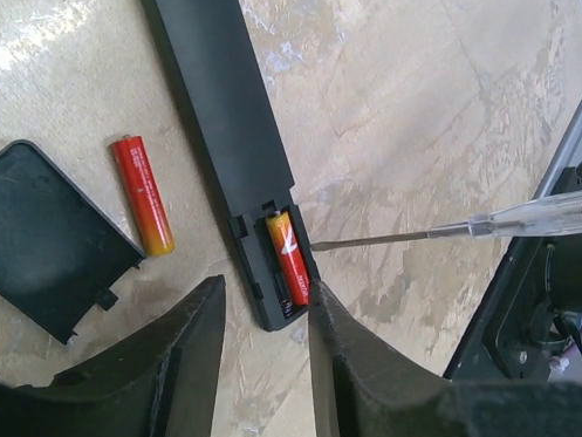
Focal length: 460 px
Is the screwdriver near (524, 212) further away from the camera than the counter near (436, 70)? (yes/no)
No

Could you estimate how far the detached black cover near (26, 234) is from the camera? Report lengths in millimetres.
140

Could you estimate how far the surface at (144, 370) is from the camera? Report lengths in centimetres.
7.7

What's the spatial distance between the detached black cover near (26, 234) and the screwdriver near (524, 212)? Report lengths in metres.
0.157

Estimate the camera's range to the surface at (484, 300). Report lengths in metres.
0.335

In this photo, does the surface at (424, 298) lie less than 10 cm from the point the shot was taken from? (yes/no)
No

